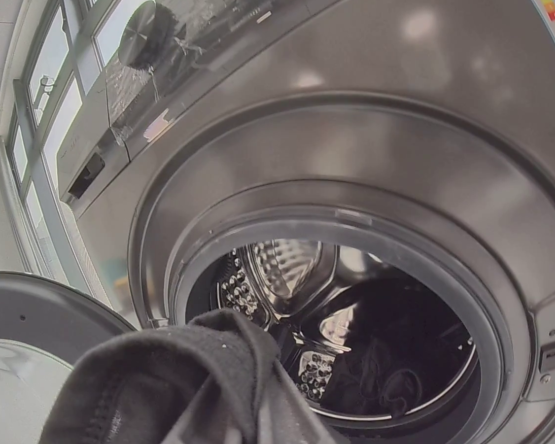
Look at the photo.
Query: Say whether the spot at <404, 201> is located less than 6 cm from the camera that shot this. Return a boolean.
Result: false
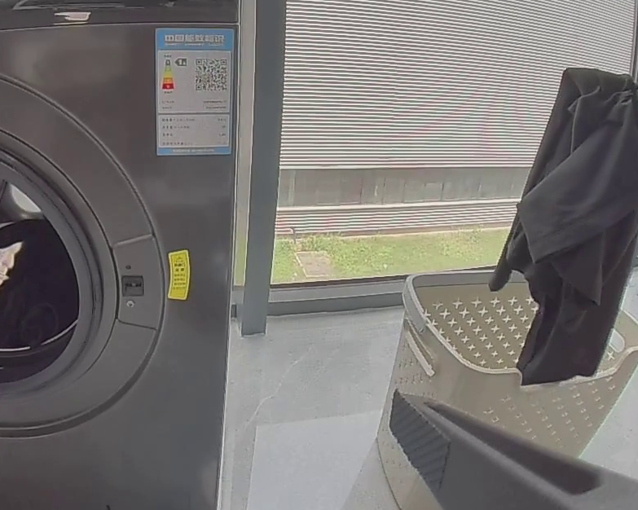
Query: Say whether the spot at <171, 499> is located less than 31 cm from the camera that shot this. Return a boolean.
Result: false
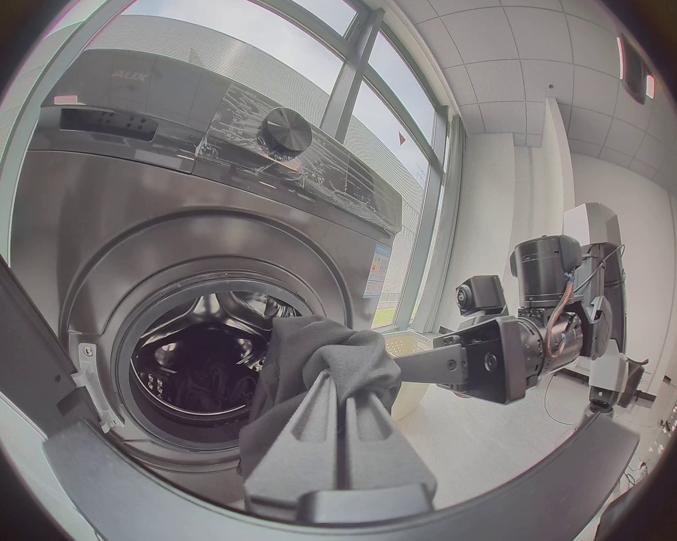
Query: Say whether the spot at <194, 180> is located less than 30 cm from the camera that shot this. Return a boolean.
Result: true
